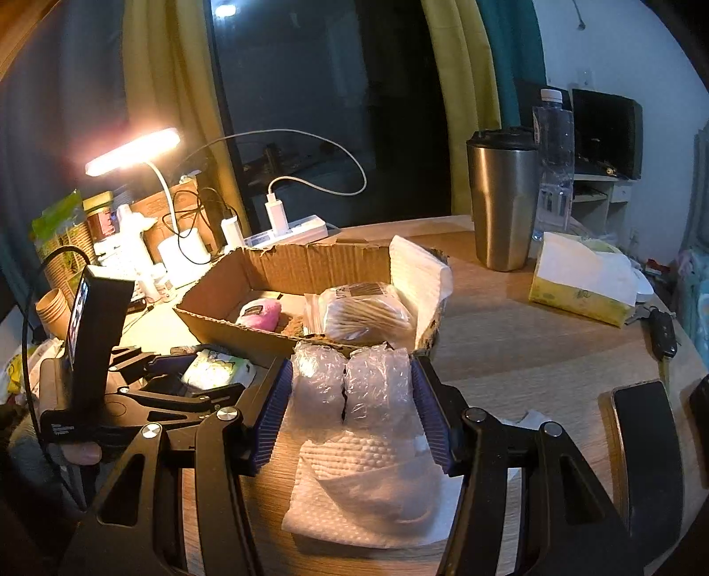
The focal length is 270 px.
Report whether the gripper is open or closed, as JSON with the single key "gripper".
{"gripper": "open"}

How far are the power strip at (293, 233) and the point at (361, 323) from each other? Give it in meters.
0.301

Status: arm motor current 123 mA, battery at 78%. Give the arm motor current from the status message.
123 mA

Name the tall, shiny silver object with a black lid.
a steel tumbler

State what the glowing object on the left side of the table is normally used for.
lighting up a desk

